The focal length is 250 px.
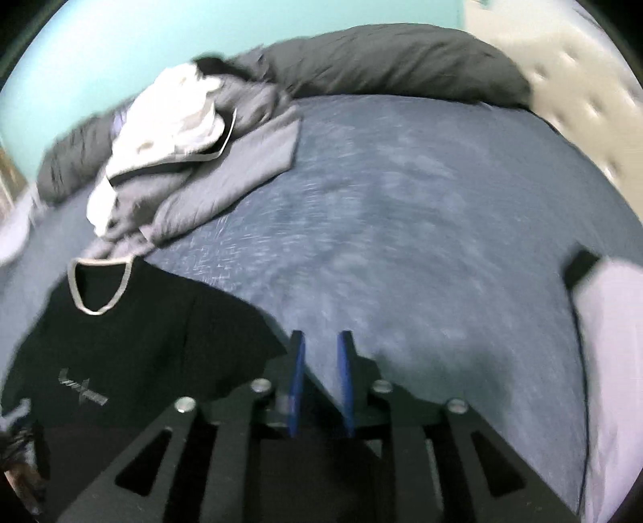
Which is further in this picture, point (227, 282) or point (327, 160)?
point (327, 160)

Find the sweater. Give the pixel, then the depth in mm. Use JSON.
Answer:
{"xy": [133, 338], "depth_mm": 170}

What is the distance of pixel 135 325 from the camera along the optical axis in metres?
0.18

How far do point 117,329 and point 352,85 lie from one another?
572 mm

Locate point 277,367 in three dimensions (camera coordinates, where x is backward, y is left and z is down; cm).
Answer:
(-9.5, 1.8, 3.7)

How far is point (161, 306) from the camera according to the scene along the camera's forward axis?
185mm

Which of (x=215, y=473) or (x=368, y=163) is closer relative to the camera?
(x=215, y=473)

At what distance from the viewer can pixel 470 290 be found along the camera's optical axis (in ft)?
0.58

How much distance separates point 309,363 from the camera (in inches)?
6.60

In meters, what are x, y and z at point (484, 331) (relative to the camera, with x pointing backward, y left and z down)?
(-0.157, -0.126, 0.042)

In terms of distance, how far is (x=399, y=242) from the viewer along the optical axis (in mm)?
217

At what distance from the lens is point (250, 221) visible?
0.851 ft

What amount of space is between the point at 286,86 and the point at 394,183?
359 millimetres

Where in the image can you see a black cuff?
[580, 267]

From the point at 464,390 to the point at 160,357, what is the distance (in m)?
0.23

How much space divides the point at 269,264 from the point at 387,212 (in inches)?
5.02

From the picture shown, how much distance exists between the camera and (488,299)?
17.0 centimetres

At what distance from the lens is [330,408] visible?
145 mm

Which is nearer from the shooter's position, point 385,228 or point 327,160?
point 385,228
